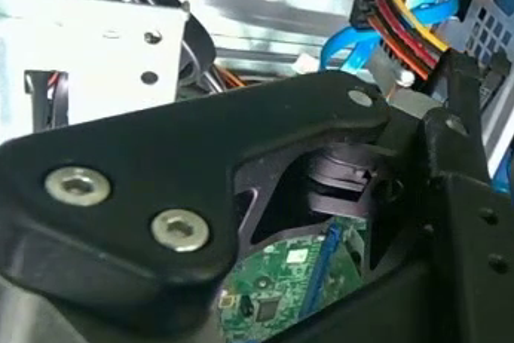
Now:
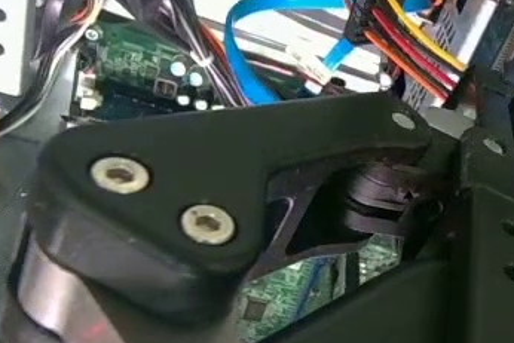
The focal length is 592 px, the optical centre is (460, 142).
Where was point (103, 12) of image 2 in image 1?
hidden
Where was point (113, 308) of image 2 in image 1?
on the gripper
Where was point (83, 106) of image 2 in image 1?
hidden
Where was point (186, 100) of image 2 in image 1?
hidden
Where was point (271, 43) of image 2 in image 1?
[244, 54]
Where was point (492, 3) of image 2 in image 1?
out of view
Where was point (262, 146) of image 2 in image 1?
on the gripper
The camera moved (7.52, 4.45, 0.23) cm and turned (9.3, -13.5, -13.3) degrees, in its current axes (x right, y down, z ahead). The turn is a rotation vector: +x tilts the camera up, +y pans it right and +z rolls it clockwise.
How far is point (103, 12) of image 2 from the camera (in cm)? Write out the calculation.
In image 1: hidden, so can't triangulate
Depth by eye ≈ 30.2 cm
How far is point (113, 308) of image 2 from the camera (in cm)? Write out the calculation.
In image 1: it moves with the camera, so can't triangulate
Depth by eye ≈ 6.5 cm
